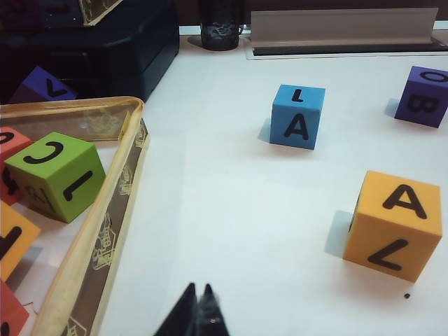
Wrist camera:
Would a 400 millimeters advance of the TCP along its approach vector fall short of the green block seen at <58, 171>? (yes/no)
Answer: No.
With 50 millimeters more along my pointing direction, would I still be short of the yellow block seen at <395, 227>? (yes/no)
Answer: Yes.
teleop check: sideways distance from claw to the green block seen at <58, 171>? [mm]
Answer: 125 millimeters left.
What distance lies between the blue block seen at <297, 104> and the tips of the gripper? [mm]
Answer: 270 millimeters.
To grab the yellow block seen at <395, 227>, do I steer left or right?
Answer: Right.
